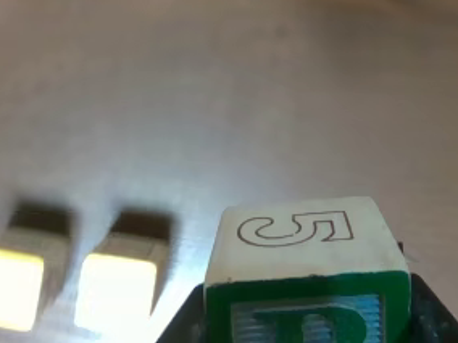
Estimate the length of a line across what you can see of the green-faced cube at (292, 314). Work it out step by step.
True size ≈ 3.0 cm
Endpoints: (207, 314), (408, 314)
Apparent size = 408 - 207 = 201 px
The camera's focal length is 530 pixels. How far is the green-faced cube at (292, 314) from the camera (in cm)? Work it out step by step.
Distance = focal length · true size / apparent size = 530 · 3.0 / 201 = 7.9 cm
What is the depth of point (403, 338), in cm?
7.9
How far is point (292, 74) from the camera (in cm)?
24.2
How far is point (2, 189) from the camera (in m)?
0.240
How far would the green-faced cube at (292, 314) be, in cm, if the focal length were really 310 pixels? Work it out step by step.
Distance = focal length · true size / apparent size = 310 · 3.0 / 201 = 4.6 cm
